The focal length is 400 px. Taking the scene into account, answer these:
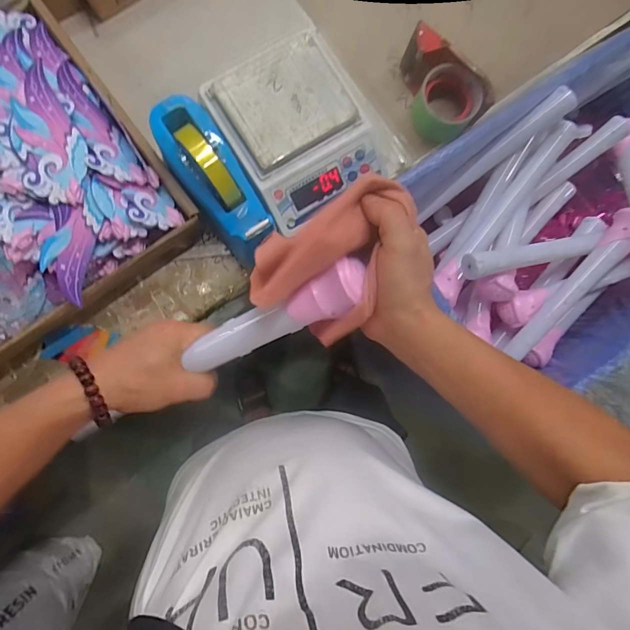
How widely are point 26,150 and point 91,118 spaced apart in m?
0.09

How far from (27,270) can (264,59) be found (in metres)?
0.40

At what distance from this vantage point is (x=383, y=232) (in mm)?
281

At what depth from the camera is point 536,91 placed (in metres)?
0.52

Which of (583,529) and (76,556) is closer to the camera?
(583,529)

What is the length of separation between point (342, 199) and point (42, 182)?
15.38 inches

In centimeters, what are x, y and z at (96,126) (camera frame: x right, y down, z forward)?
(-27.3, -23.5, 49.5)

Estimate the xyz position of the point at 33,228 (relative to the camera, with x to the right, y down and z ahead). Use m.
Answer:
(-0.328, -0.101, 0.462)

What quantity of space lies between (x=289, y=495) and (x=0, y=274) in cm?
44.9

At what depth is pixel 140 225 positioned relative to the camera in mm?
485

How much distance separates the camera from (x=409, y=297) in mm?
286

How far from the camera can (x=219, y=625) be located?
211mm

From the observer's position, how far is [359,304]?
0.29m

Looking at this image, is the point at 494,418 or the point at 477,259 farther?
the point at 477,259

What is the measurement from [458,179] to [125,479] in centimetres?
119.9

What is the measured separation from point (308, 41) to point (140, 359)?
0.45 m

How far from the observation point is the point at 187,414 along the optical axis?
3.937ft

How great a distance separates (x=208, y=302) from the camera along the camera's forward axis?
54.0 cm

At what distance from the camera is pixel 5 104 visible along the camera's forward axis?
46.3 centimetres

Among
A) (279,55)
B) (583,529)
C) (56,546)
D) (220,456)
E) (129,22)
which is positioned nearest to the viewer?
(583,529)

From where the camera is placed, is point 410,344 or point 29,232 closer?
point 410,344

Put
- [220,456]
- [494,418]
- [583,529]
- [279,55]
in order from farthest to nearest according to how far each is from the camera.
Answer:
[279,55] > [220,456] > [494,418] > [583,529]

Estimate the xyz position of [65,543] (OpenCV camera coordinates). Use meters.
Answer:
(-0.705, 0.645, 1.121)
